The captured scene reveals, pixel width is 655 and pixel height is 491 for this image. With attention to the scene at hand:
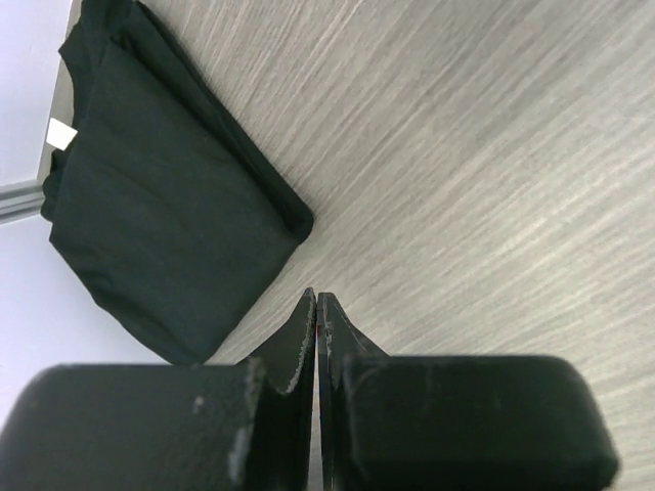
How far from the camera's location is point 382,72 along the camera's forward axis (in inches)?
9.11

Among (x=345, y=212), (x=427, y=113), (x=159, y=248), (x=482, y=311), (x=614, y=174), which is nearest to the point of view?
(x=614, y=174)

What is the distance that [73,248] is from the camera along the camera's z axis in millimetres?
410

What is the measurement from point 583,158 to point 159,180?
0.29 metres

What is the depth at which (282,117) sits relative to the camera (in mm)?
275

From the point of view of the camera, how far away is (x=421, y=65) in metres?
0.22

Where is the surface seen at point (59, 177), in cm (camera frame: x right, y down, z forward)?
(-26.1, -6.8, 38.7)

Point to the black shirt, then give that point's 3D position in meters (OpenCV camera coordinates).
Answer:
(163, 206), at (-0.135, -0.034, 0.327)

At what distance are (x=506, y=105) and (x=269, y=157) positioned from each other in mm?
160

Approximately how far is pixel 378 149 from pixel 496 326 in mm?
135

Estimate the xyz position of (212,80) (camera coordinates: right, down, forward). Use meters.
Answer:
(-0.085, -0.123, 0.292)

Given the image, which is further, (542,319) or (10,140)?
(10,140)

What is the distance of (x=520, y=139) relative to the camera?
8.22 inches

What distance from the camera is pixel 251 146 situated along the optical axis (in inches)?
11.45

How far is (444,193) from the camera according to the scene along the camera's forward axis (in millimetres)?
239

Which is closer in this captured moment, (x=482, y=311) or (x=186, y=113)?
(x=482, y=311)

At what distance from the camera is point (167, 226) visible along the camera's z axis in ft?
1.10

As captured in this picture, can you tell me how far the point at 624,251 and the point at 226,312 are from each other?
0.906 ft
